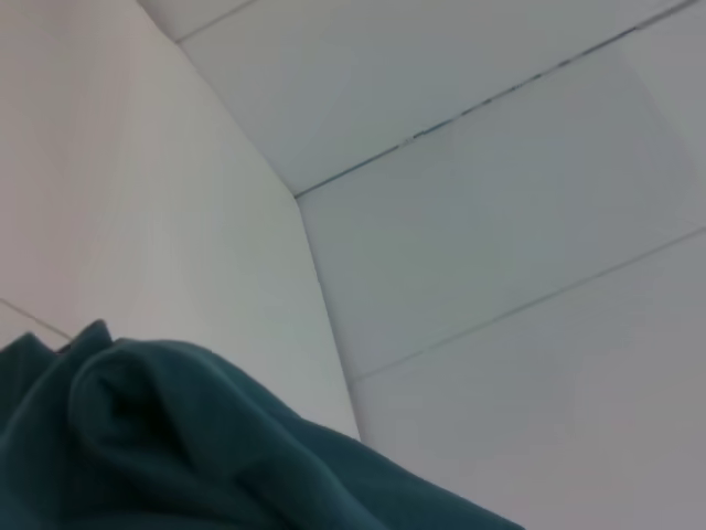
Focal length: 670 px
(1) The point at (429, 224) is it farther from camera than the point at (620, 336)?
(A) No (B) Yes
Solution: B
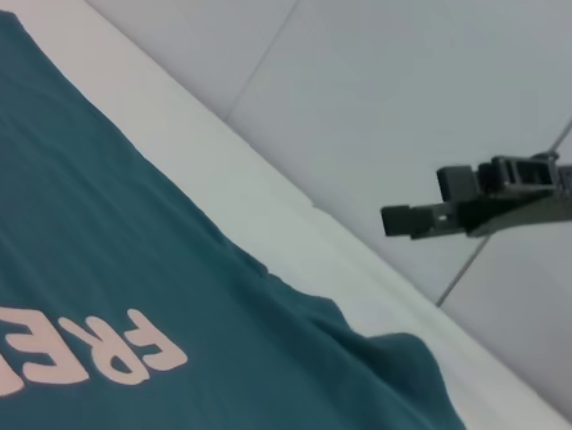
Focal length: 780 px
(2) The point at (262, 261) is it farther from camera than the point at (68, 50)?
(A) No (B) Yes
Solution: A
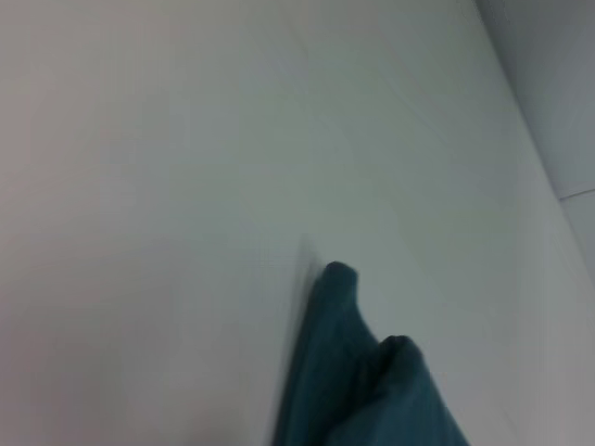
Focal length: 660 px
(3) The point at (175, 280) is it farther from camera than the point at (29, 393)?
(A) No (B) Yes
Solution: B
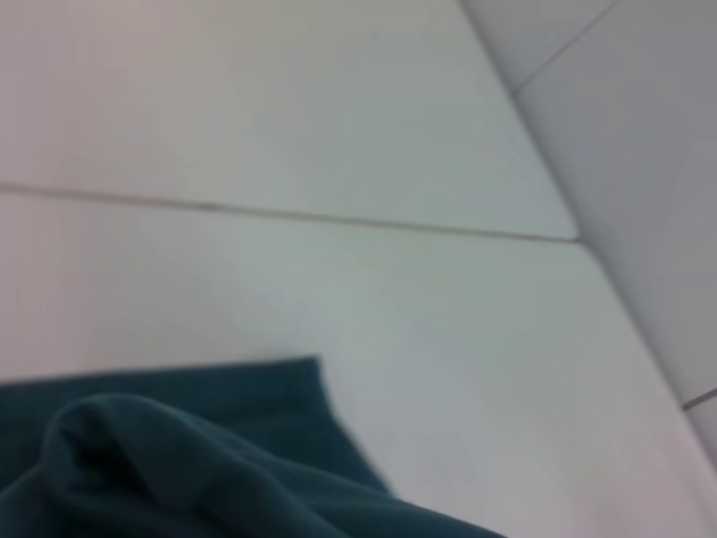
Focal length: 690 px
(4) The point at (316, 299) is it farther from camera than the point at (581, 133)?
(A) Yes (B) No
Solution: B
